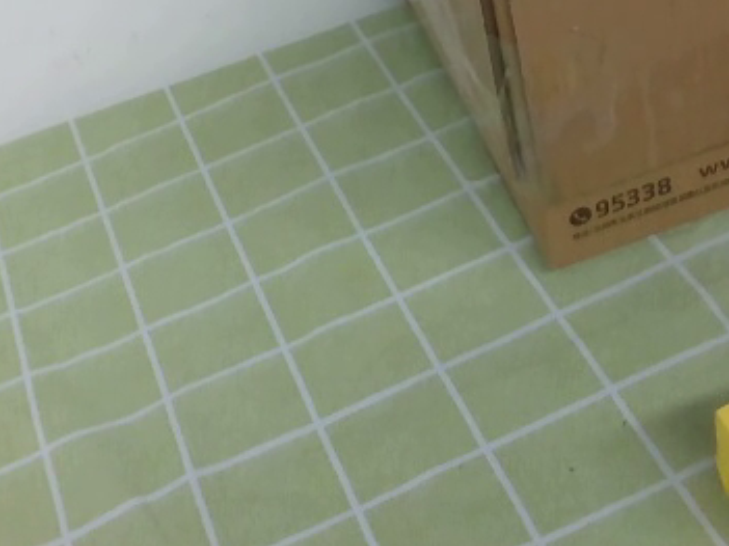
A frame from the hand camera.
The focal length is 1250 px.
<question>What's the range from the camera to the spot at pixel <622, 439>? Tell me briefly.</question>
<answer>Estimated at 0.44 meters.</answer>
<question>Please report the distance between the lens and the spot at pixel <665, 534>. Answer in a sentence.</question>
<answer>That's 0.41 meters.</answer>
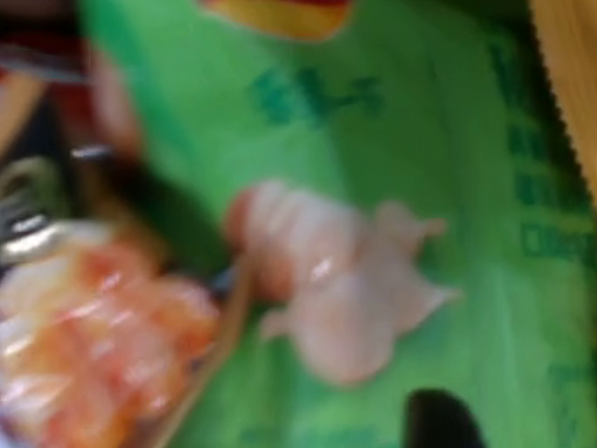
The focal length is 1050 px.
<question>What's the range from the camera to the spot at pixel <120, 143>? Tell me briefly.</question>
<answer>Estimated at 0.21 meters.</answer>
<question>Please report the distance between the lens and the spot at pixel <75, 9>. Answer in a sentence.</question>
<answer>That's 0.25 meters.</answer>
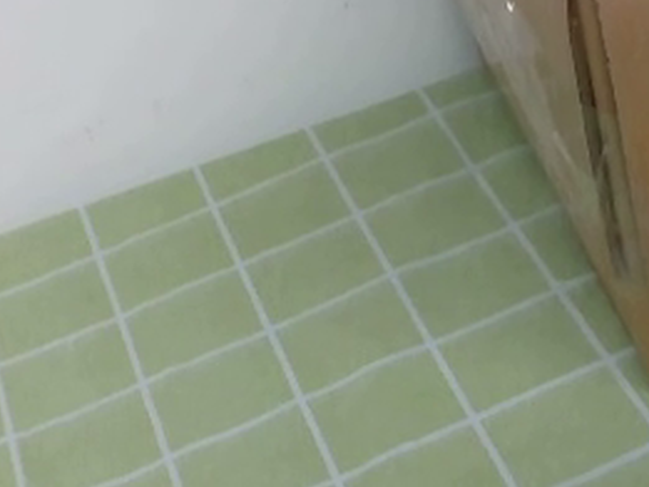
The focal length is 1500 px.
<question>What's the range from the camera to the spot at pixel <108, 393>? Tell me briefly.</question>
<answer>Estimated at 0.57 meters.</answer>
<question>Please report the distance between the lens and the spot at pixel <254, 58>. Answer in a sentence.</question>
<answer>That's 0.66 meters.</answer>
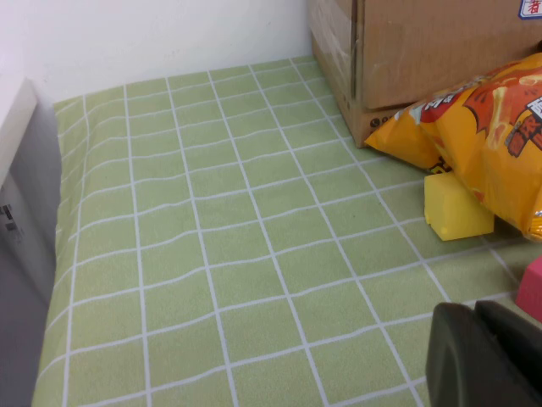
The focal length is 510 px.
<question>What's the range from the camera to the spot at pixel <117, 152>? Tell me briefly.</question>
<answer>Estimated at 0.52 meters.</answer>
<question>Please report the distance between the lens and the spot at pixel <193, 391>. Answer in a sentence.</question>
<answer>That's 0.31 meters.</answer>
